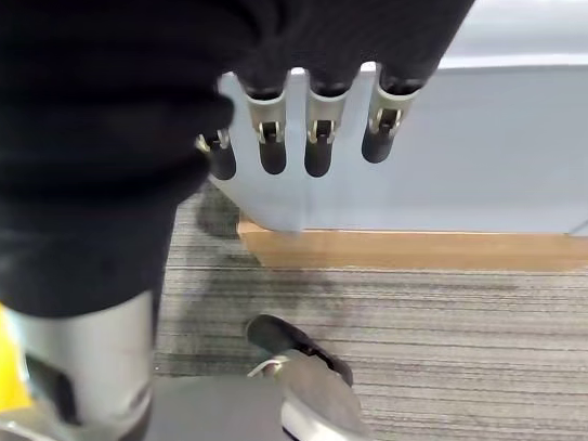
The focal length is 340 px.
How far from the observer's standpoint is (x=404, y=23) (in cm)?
7.6

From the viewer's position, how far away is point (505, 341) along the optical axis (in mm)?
548

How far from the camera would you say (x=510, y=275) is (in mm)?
587

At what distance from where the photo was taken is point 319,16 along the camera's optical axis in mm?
72

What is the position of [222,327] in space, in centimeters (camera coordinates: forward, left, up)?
(56.7, 12.1, -18.2)

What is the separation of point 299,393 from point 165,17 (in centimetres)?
19.8

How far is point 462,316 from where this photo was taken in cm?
56.4

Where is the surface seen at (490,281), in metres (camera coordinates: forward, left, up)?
(0.585, -0.324, -0.101)

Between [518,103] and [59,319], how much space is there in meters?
0.238

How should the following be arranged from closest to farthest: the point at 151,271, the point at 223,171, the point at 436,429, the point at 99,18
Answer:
the point at 99,18, the point at 151,271, the point at 223,171, the point at 436,429

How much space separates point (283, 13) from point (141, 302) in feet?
0.209

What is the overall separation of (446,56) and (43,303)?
191 millimetres

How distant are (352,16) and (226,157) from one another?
0.110m

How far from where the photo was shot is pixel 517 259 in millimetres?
524

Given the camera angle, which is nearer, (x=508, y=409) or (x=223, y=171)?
(x=223, y=171)

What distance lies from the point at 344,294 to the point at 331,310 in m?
0.036

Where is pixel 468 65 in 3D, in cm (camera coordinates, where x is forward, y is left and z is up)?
(17.4, -8.6, 7.6)

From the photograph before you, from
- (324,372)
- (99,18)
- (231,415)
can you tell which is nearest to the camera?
(99,18)

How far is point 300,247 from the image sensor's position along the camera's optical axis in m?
0.499

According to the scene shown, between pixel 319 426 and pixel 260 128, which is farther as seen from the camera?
pixel 319 426

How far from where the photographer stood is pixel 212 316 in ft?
1.881

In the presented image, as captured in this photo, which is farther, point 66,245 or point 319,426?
point 319,426

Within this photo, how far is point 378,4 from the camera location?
69 mm
